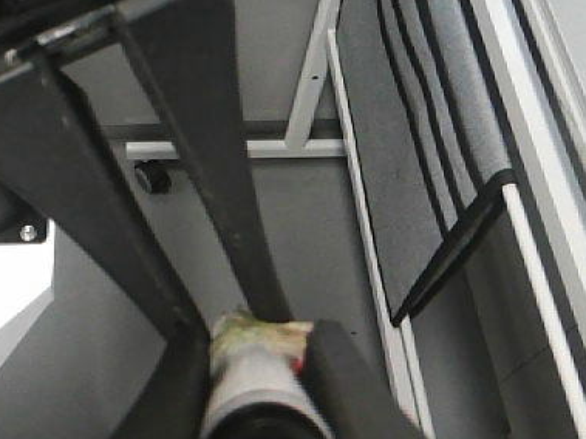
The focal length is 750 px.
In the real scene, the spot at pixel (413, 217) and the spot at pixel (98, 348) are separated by 65.8 cm, point to point.
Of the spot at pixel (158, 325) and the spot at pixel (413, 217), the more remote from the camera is the spot at pixel (413, 217).
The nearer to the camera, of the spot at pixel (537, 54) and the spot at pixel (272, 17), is the spot at pixel (537, 54).
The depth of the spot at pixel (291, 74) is 115.9 cm.
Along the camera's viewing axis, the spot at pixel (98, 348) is 116.5 cm out.
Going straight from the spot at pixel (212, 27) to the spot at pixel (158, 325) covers 5.5 cm.
